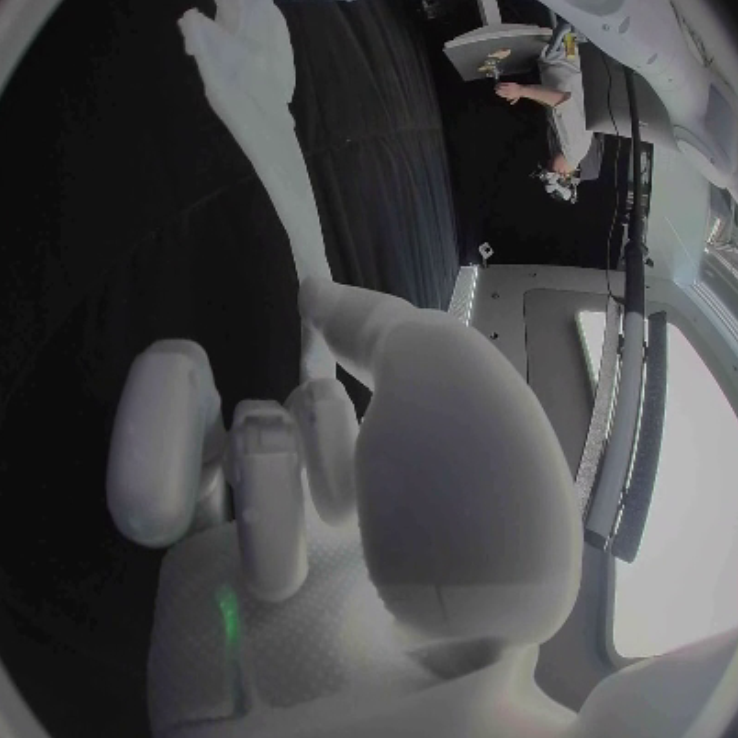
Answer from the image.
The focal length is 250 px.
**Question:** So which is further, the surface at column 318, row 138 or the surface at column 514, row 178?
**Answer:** The surface at column 514, row 178

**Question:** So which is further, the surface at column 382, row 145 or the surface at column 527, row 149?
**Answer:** The surface at column 527, row 149

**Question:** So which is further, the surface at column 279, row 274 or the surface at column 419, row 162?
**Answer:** The surface at column 419, row 162

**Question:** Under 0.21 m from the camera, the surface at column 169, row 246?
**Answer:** No

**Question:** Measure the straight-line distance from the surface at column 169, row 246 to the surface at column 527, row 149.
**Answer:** 2.706 m

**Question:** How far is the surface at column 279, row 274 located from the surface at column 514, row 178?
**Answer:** 2.460 m

